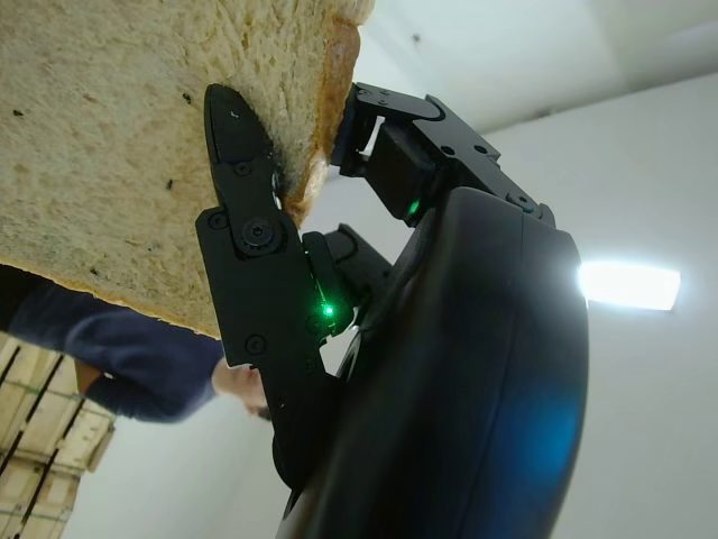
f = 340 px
What's the 3D distance the surface at x=294, y=416 to the surface at x=291, y=448, in m?

0.006 metres.

The surface at x=294, y=416 is how far from the camera, in m?

0.070 metres.

Check whether the distance from the camera to the surface at x=291, y=448 is below 0.05 metres. Return a boolean.

False

